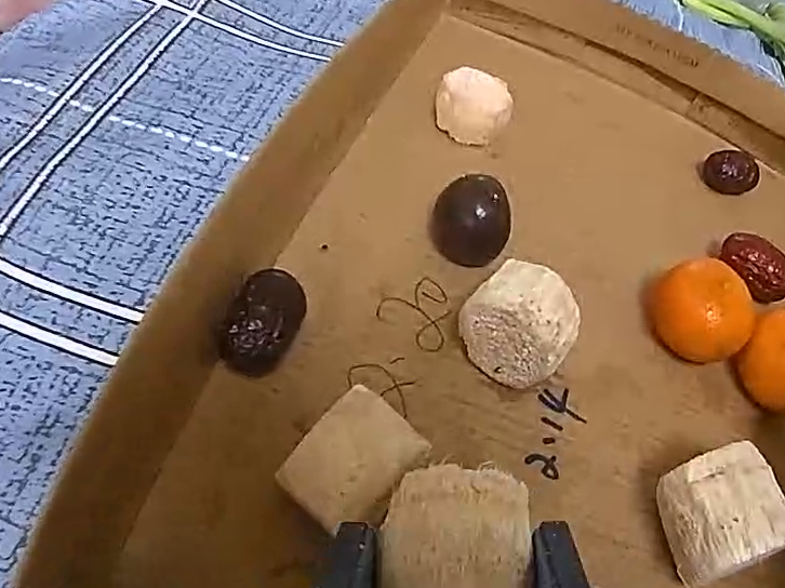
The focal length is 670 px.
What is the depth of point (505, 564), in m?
0.11
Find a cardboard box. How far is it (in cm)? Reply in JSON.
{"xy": [165, 538], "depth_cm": 13.6}
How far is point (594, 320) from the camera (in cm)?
20.3
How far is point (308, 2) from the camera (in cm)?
26.1
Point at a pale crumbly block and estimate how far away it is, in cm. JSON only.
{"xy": [340, 476], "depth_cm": 12.8}
